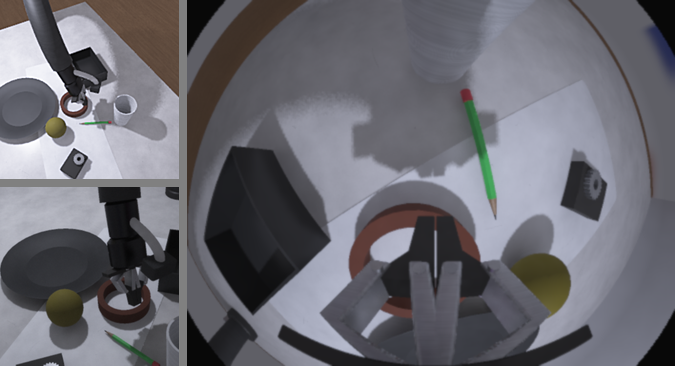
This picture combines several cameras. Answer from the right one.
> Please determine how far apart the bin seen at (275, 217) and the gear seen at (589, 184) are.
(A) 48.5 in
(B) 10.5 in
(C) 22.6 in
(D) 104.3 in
B
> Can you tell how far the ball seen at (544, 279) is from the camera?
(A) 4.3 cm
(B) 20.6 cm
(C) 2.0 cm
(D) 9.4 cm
D
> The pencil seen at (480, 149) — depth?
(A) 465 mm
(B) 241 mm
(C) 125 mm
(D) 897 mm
C
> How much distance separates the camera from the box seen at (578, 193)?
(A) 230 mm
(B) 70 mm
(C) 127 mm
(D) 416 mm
C
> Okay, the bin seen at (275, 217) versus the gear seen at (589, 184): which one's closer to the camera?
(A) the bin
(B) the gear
A
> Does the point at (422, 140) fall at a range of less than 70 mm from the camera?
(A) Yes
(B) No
B
